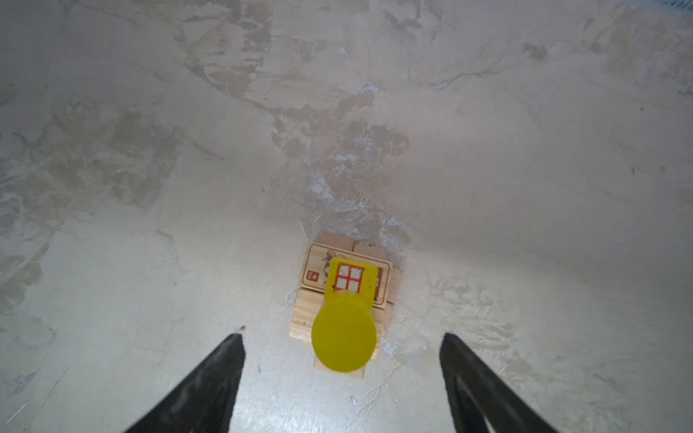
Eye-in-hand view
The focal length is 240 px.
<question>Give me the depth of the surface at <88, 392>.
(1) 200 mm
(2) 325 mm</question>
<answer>1</answer>
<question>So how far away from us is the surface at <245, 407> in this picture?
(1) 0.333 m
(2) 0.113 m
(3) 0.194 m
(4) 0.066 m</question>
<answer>3</answer>
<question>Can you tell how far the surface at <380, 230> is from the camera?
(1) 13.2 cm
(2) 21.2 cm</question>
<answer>2</answer>
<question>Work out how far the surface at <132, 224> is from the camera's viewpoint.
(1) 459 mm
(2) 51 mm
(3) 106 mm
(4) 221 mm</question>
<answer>4</answer>
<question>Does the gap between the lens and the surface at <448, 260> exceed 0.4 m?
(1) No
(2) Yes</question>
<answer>1</answer>
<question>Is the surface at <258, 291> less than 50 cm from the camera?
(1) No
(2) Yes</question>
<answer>2</answer>
